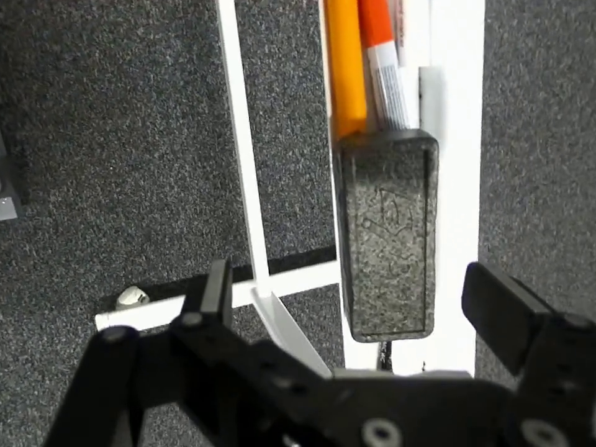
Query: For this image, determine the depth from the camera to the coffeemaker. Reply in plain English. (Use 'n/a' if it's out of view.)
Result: n/a
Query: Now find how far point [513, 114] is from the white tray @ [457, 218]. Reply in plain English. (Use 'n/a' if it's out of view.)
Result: About 1163 mm, straight-line.
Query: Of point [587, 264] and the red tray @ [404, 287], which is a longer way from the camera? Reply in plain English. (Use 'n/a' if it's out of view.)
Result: n/a
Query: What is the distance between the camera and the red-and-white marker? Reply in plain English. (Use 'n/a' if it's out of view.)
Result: 255 mm or so.
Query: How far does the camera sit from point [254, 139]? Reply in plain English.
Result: 1029 mm.
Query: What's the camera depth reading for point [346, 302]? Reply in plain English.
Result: Around 271 mm.
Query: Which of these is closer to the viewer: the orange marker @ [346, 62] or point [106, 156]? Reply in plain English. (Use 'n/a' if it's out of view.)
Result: The closer one is the orange marker @ [346, 62].
